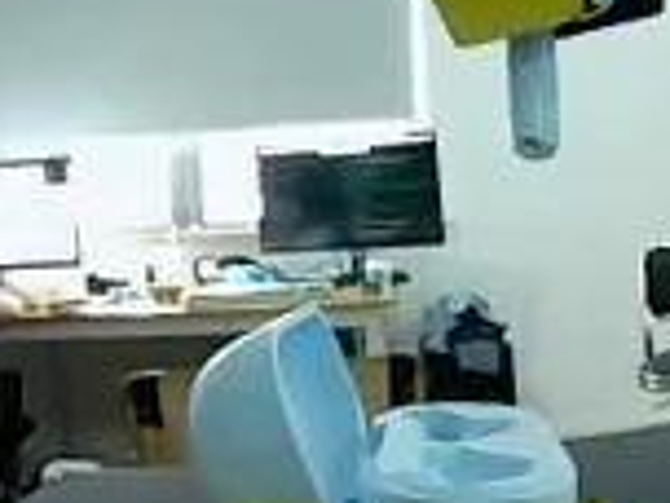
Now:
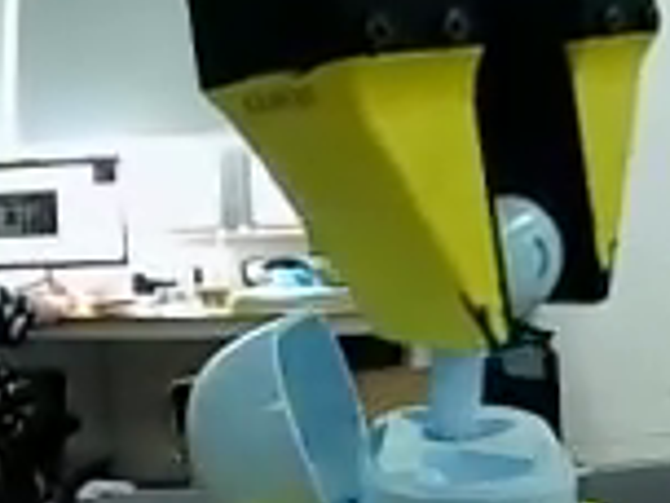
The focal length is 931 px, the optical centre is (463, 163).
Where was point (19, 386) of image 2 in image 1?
out of view
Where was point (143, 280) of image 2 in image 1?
[96, 280]
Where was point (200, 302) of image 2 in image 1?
[153, 300]
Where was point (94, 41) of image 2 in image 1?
[45, 42]
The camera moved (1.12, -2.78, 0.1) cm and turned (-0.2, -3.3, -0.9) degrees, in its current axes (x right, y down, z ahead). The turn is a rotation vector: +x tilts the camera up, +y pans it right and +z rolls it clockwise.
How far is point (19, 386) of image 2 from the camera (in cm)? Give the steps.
In image 1: out of view, so can't triangulate
Depth by eye ≈ 192.4 cm
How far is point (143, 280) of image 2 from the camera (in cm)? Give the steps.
In image 1: (96, 280)
Lens distortion: too large to triangulate
Depth by eye ≈ 257.7 cm
